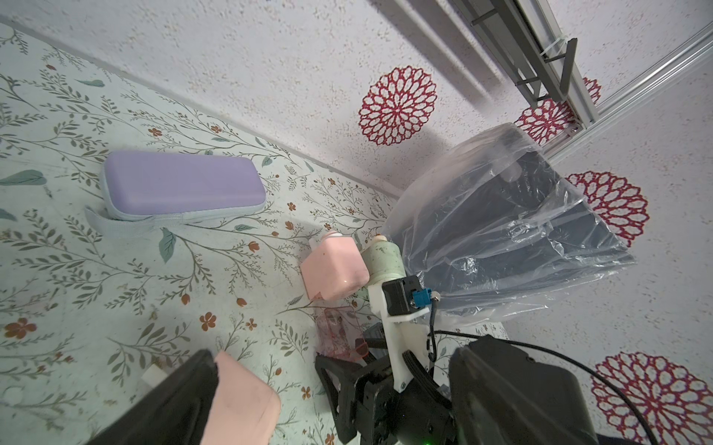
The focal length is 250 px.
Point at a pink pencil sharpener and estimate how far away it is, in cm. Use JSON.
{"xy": [335, 272], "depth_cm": 30.0}
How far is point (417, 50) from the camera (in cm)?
44.0
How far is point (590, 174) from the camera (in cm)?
61.0
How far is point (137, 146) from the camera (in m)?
0.31
